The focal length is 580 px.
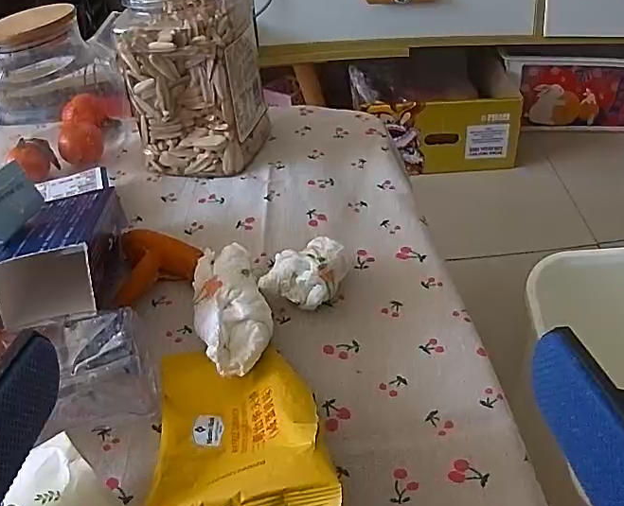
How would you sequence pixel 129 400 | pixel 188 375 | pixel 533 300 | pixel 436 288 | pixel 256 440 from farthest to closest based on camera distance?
pixel 533 300, pixel 436 288, pixel 188 375, pixel 129 400, pixel 256 440

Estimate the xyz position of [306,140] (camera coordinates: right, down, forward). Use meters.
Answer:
(-0.004, -0.090, 0.462)

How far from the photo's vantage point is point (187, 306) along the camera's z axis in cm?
33.3

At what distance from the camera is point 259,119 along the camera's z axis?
1.494ft

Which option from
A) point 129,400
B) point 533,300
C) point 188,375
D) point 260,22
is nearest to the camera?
point 129,400

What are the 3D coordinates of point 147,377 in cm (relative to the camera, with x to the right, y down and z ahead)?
(-7.7, 6.1, 26.6)

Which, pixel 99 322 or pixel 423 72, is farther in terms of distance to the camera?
pixel 423 72

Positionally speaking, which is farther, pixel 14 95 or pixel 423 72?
pixel 423 72

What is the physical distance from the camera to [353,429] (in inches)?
10.43

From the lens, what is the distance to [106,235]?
1.038 ft

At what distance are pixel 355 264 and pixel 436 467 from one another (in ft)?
0.47

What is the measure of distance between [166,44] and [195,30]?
0.075ft

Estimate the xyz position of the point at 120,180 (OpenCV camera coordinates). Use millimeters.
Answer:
(-150, -55, 439)

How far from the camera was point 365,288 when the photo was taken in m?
0.34

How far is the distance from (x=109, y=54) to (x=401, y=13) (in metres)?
0.57

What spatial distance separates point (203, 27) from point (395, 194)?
0.18 meters

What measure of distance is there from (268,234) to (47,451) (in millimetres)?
210

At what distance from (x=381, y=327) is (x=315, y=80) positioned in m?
0.76

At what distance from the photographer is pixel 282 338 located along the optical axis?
309 mm

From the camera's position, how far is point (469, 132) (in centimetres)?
92.7

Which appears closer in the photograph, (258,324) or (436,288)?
(258,324)

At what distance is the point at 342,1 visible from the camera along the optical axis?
864 mm

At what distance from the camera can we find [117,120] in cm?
46.4
